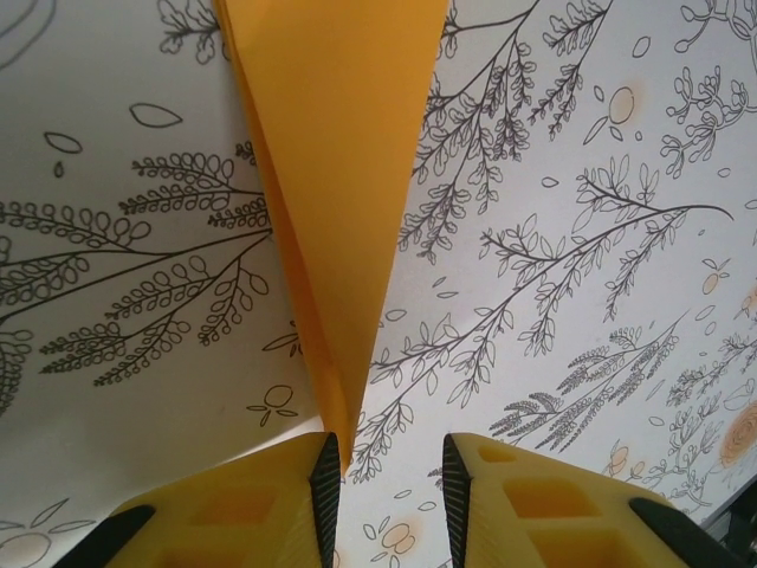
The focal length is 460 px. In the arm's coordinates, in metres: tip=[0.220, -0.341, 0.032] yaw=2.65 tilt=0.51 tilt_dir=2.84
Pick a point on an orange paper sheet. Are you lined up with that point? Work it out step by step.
Orange paper sheet: pixel (335, 71)
Going straight down, the gripper lands at: (366, 423)
Gap right in the image ≈ -0.002 m
Gap up in the image ≈ 0.072 m
Image right, in the arm's axes = (cos(yaw), sin(yaw)) = (cos(2.65), sin(2.65)) = (-0.882, 0.472)
Image up, in the arm's axes = (-sin(yaw), cos(yaw)) = (-0.472, -0.882)
Move = gap right · image right + gap up · image up = -0.002 · (-0.882, 0.472) + 0.072 · (-0.472, -0.882) = (-0.032, -0.064) m
New position = tip + move = (0.220, -0.341) + (-0.032, -0.064) = (0.188, -0.405) m
Length of the move = √((-0.032)² + (-0.064)²) = 0.072 m
Lined up (within 0.02 m)? 0.072 ≥ 0.02, so no
